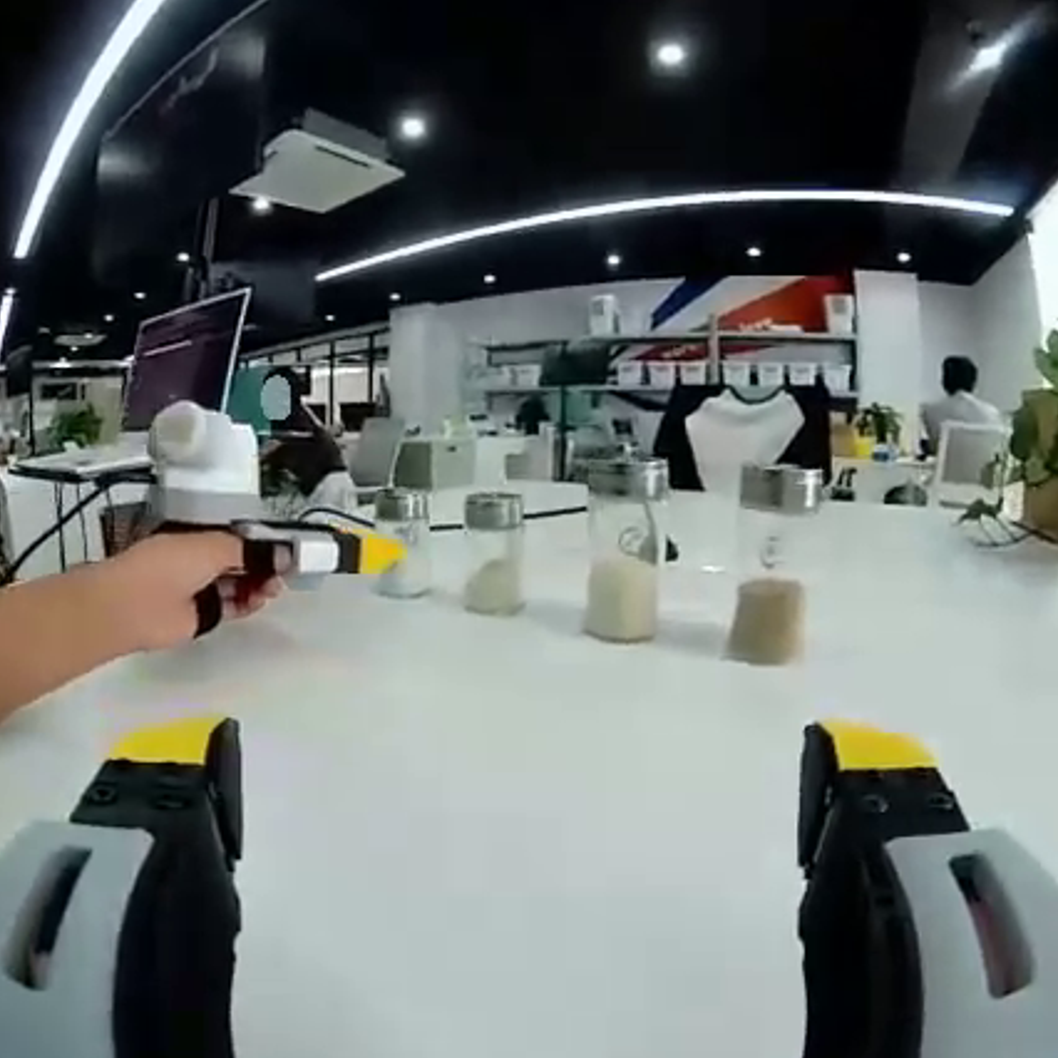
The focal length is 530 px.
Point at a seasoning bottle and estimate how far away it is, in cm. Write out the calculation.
Position in the image: (629, 492)
Endpoints: (593, 550), (665, 551)
Size in the image = √((665 - 593)² + (551 - 550)²) = 72 px
True size ≈ 4.9 cm
Distance = focal length × true size / size in the image = 530 × 4.9 / 72 = 36.1 cm
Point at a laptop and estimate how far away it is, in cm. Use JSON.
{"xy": [187, 346], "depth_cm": 73.1}
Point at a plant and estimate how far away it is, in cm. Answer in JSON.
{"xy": [877, 420], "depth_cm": 255.5}
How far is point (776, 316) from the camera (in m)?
4.575
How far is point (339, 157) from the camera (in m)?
2.544
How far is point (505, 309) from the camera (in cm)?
581.8
